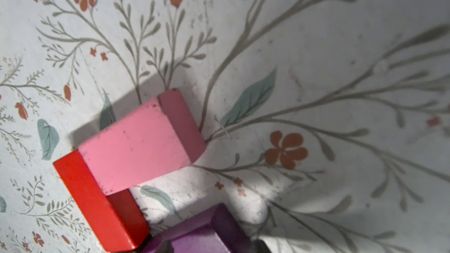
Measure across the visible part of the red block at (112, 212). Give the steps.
Actual span ≈ 5.9 cm
Edge pixels: (75, 151), (134, 249)
Span in pixels = √((134 - 75)² + (249 - 151)²) = 114 px
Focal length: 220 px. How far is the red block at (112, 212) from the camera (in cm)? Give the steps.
Depth = focal length × actual span / span in pixels = 220 × 5.9 / 114 = 11.4 cm
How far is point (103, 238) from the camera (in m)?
0.131
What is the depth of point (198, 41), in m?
0.085
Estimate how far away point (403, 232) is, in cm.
7.9
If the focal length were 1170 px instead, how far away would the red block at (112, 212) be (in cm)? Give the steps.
Depth = focal length × actual span / span in pixels = 1170 × 5.9 / 114 = 60.6 cm
